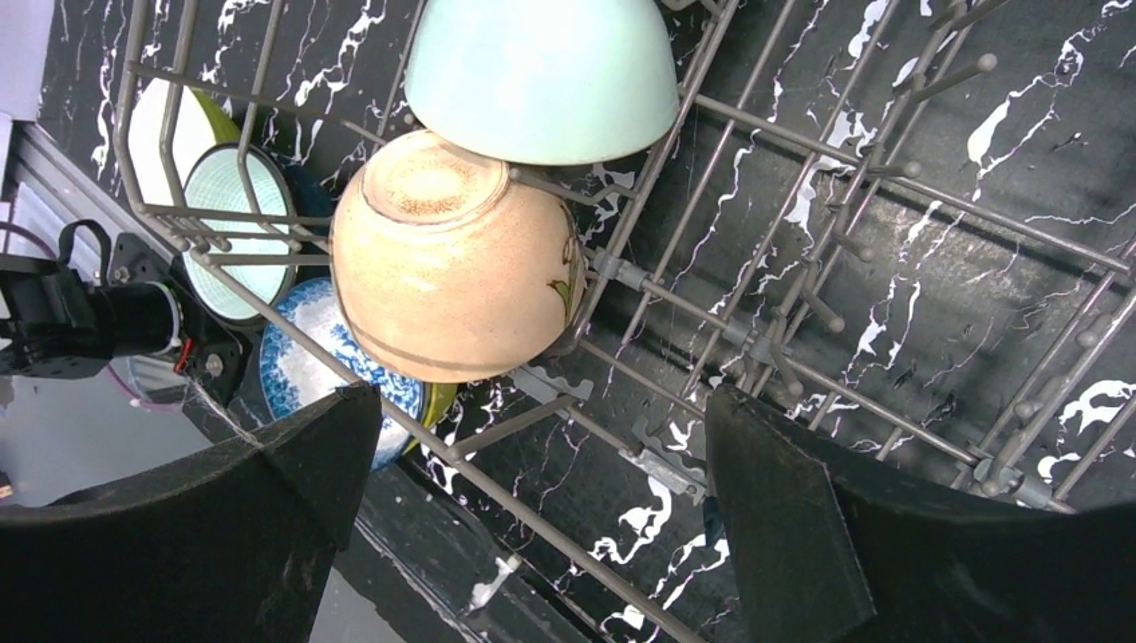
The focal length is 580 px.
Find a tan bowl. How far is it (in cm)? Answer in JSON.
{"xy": [456, 244], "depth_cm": 21.4}
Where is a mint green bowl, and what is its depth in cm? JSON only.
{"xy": [541, 86], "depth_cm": 21.0}
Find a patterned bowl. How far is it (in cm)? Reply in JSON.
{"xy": [298, 381], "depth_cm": 37.4}
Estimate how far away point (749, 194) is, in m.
0.298
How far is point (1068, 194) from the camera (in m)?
0.242
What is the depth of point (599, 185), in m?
0.334
